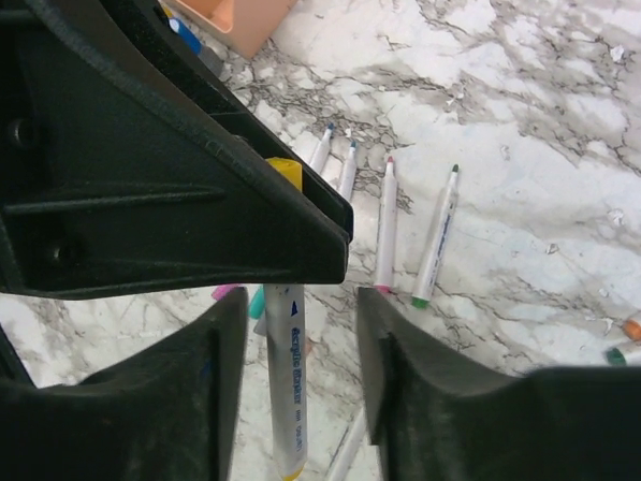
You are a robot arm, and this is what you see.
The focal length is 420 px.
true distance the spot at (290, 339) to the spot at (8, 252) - 7.8 centimetres
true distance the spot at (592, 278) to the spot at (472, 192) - 9.9 centimetres
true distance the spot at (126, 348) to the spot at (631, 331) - 41.0 centimetres
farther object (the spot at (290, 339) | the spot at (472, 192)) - the spot at (472, 192)
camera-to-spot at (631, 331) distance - 25.9 centimetres
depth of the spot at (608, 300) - 27.4 centimetres
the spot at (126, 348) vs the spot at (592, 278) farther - the spot at (126, 348)
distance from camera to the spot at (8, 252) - 9.6 centimetres
